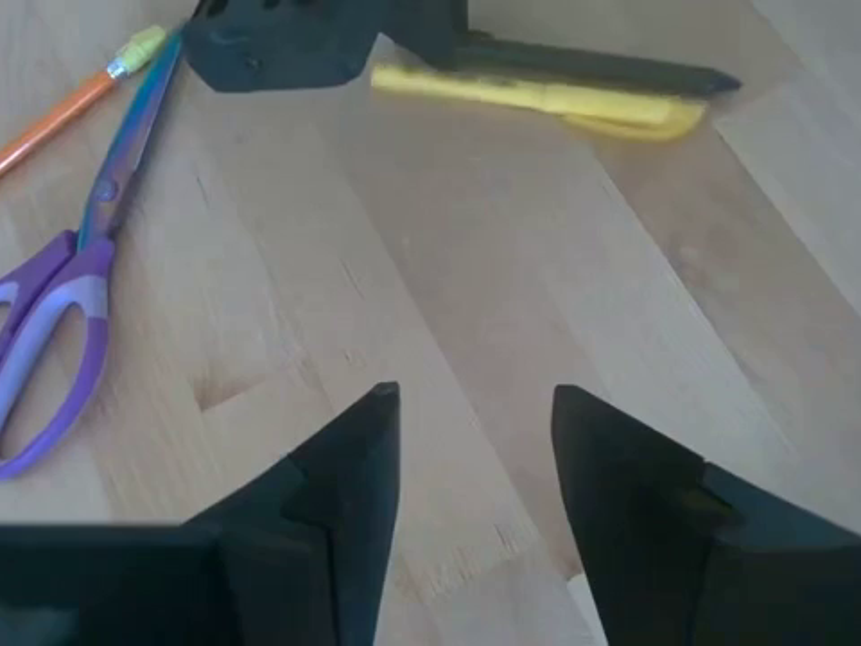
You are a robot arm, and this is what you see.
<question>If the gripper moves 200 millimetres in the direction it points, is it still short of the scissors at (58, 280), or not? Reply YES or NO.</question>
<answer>NO</answer>
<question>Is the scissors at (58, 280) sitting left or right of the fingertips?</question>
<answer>left</answer>
